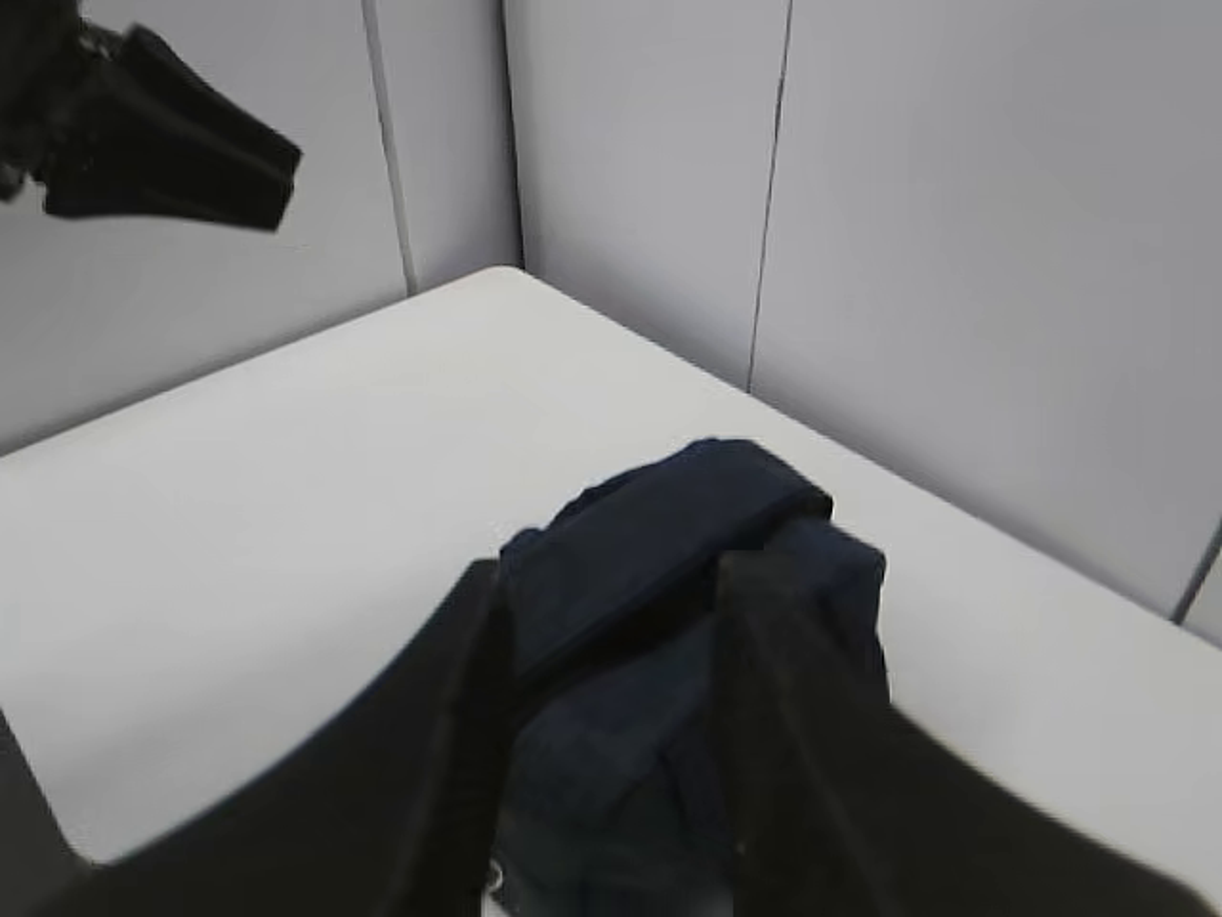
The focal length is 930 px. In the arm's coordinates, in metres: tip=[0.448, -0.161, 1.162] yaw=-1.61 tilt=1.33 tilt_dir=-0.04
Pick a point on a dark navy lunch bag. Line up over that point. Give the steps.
Dark navy lunch bag: at (667, 574)
Spot straight below the gripper: below the picture
Error right in the picture: about 0.030 m
Error up in the picture: about 0.182 m
Picture right, in the arm's axes = (cos(yaw), sin(yaw)) = (cos(-1.61), sin(-1.61)) = (-0.039, -0.999)
Picture up, in the arm's axes = (-sin(yaw), cos(yaw)) = (0.999, -0.039)
Move = error right * picture right + error up * picture up = 0.030 * (-0.039, -0.999) + 0.182 * (0.999, -0.039) = (0.181, -0.037) m
New position = tip + move = (0.448, -0.161) + (0.181, -0.037) = (0.629, -0.198) m
Distance to move = sqrt(0.181^2 + (-0.037)^2) = 0.185 m
Lined up before the move (within 0.02 m)? 0.185 >= 0.02, so no
